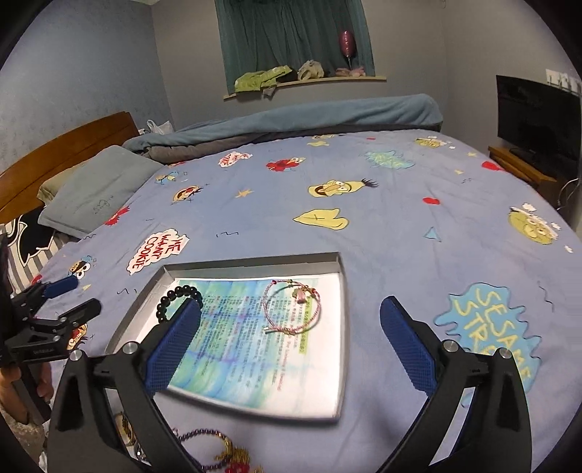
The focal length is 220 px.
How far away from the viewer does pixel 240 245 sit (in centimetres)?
38.7

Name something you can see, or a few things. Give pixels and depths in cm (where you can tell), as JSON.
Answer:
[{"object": "cluttered window shelf", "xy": [301, 82]}, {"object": "rolled blanket", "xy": [291, 116], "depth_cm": 100.7}, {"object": "thin pink cord bracelet", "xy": [292, 310]}, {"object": "black bead bracelet", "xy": [178, 295]}, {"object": "grey pillow", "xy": [97, 189], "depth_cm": 71.6}, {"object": "shallow grey box lid", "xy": [251, 262], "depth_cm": 30.1}]

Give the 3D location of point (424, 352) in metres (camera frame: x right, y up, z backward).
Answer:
(0.048, -0.042, -0.062)

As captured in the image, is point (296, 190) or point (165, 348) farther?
point (296, 190)

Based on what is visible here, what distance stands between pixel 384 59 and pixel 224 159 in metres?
1.924

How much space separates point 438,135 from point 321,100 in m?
1.445

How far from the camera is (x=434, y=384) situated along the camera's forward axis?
0.051 meters

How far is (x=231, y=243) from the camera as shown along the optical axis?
1.310 ft

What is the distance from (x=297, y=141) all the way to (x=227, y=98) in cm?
148.8

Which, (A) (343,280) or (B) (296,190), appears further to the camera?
(B) (296,190)

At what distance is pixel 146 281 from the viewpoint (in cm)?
35.2

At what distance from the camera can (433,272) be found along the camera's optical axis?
248mm

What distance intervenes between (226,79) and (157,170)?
1.403m

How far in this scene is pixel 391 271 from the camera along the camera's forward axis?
10.62 inches

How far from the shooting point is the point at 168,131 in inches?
66.10

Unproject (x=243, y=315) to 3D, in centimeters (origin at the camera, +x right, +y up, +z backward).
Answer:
(-5.9, -9.8, -26.1)

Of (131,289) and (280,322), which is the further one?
(131,289)

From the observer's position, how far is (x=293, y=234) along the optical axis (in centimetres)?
38.0
